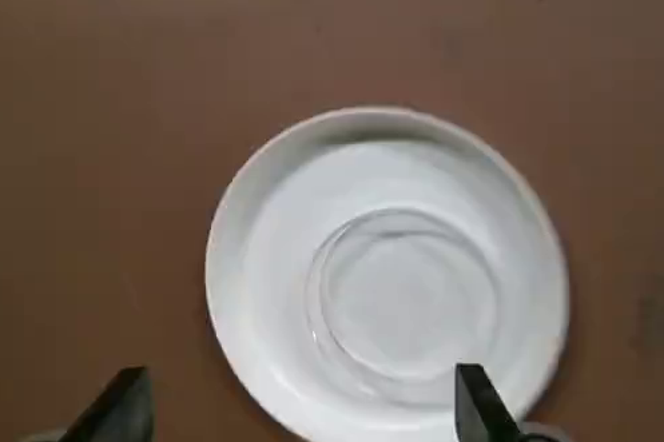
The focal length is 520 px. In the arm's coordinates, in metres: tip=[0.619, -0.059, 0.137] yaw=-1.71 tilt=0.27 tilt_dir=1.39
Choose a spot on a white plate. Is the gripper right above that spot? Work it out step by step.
White plate: at (382, 254)
Spot straight below the gripper: (385, 265)
Error right in the image ~ -0.001 m
Error up in the image ~ 0.007 m
Image right, in the arm's axes = (cos(yaw), sin(yaw)) = (cos(-1.71), sin(-1.71)) = (-0.139, -0.990)
Image up, in the arm's axes = (-sin(yaw), cos(yaw)) = (0.990, -0.139)
Move = error right * image right + error up * image up = -0.001 * (-0.139, -0.990) + 0.007 * (0.990, -0.139) = (0.007, 0.000) m
Goal = tip + move = (0.619, -0.059) + (0.007, 0.000) = (0.626, -0.059) m
Distance to move = sqrt(0.007**2 + 0.000**2) = 0.007 m
Lined up (within 0.02 m)? 0.007 < 0.02, so yes
